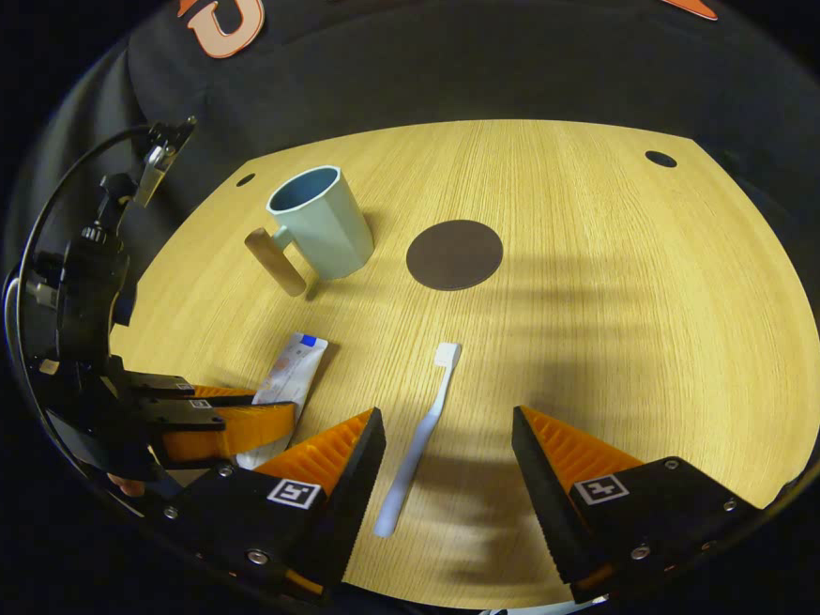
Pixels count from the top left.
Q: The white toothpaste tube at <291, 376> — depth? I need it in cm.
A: around 18 centimeters
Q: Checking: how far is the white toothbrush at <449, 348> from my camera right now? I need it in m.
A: around 0.18 meters
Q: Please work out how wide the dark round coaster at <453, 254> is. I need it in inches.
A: around 3 inches
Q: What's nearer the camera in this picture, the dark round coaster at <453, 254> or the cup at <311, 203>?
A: the cup
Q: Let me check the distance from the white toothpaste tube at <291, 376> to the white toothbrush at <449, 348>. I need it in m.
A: around 0.11 meters
